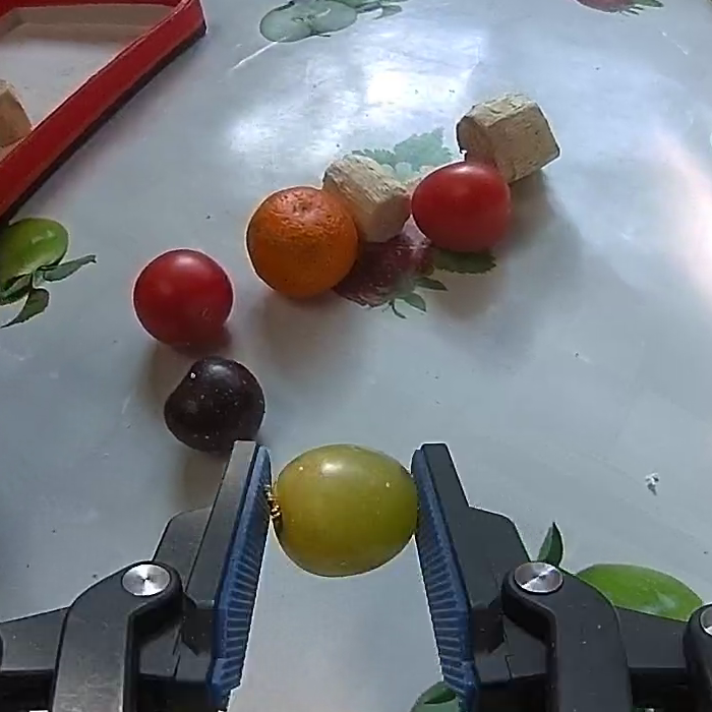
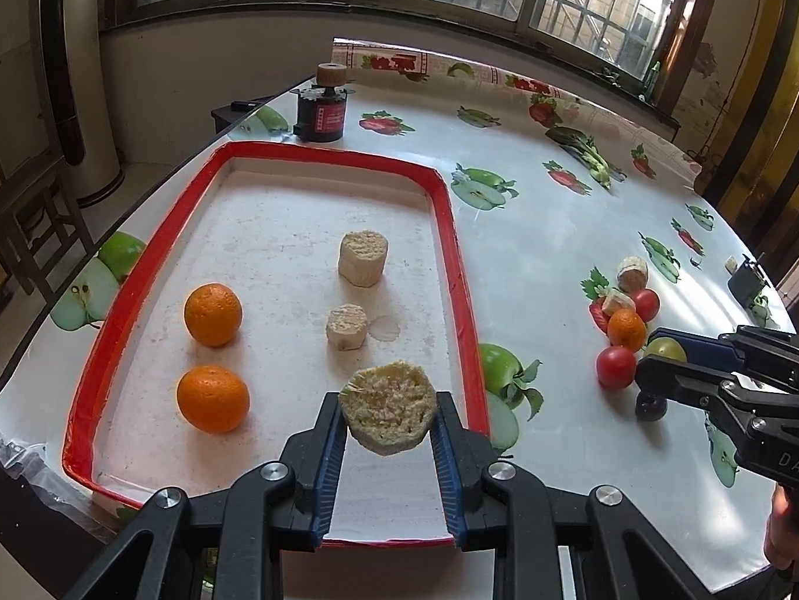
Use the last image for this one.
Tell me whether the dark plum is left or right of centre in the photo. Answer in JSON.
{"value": "right"}

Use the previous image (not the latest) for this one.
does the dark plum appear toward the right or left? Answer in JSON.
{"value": "left"}

